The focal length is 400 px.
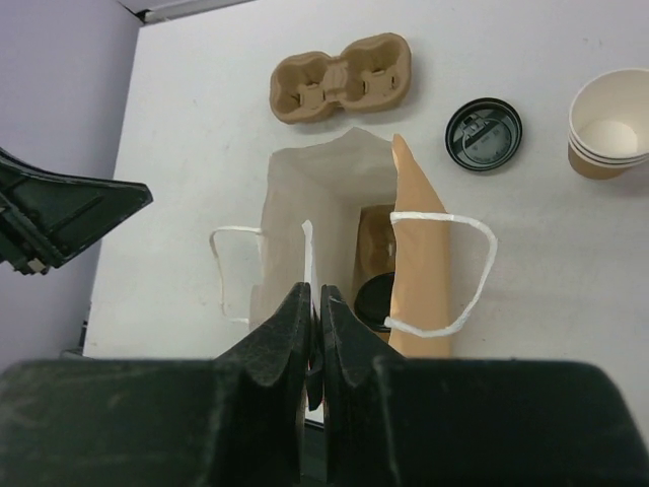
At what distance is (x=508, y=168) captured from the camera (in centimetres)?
50.6

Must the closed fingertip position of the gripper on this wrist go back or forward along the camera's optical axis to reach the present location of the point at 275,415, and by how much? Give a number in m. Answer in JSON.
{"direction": "back", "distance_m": 0.099}

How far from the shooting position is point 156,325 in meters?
0.714

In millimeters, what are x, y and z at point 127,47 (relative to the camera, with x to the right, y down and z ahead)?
(-440, -439, 890)

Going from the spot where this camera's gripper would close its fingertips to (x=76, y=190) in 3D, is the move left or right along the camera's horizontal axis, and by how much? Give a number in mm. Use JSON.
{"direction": "left", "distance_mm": 180}

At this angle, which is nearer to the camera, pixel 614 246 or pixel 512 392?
pixel 512 392

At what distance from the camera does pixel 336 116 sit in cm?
62.3

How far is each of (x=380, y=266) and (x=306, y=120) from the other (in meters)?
0.244

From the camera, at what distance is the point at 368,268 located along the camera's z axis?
21.00 inches

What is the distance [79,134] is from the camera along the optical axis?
0.810 m

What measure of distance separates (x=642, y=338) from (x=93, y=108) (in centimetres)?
100.0

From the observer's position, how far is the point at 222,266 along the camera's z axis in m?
0.671

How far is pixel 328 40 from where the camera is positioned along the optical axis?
0.652 metres

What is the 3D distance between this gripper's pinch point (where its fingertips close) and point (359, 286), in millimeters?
382

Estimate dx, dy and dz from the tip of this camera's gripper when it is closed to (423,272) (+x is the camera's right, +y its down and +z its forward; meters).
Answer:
(0.084, 0.005, 0.171)

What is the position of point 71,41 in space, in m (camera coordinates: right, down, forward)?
(-0.497, -0.398, 0.781)

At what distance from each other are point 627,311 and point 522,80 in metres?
0.307

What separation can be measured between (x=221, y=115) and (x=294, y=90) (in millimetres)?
166

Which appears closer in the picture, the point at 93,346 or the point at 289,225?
the point at 289,225

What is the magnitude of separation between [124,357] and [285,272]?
53.2 cm

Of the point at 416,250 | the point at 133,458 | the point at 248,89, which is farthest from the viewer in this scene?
the point at 248,89

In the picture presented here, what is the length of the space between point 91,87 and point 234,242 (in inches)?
19.40

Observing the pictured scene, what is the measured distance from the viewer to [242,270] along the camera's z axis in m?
0.653

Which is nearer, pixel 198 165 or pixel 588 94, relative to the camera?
pixel 588 94

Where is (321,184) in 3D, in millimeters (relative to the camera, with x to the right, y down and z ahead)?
(0, -60, 414)

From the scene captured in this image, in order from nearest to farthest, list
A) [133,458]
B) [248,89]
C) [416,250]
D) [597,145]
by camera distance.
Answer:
[133,458] < [416,250] < [597,145] < [248,89]

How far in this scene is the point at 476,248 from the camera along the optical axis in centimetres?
50.9
